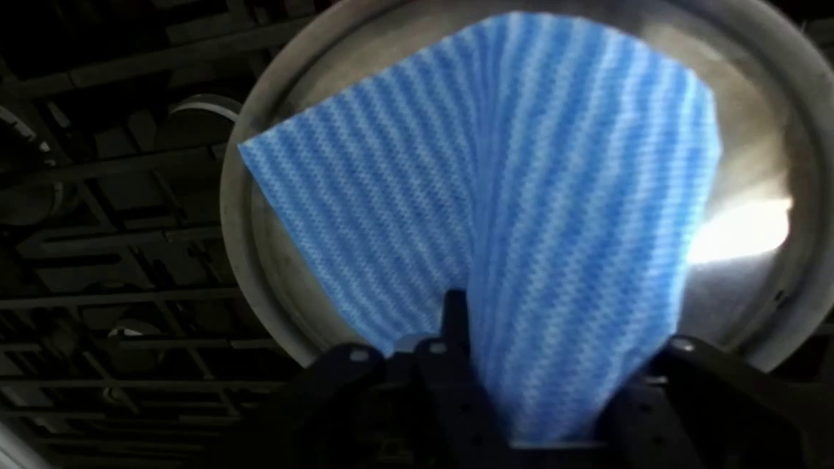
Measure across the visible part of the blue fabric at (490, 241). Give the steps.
Real size ~ 11.5 cm
Opposite edges: (352, 328), (713, 102)
Size in pixels = sqrt((713 - 352)**2 + (328 - 102)**2) = 426 px
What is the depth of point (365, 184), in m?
0.155
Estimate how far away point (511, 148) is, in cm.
12.1
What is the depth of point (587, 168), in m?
0.115
